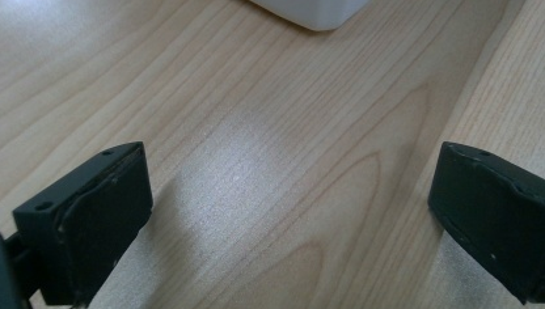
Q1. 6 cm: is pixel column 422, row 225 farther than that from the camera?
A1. Yes

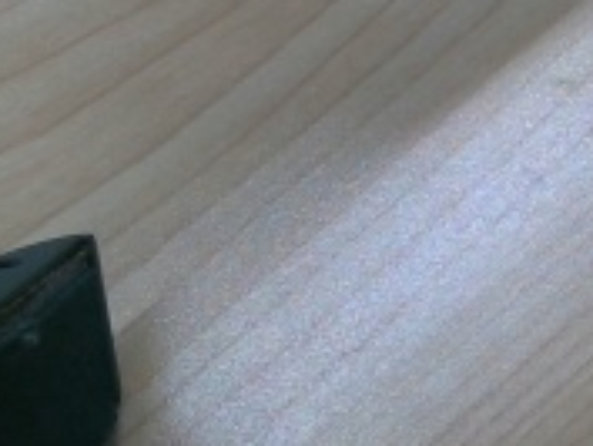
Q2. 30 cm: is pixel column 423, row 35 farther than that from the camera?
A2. No

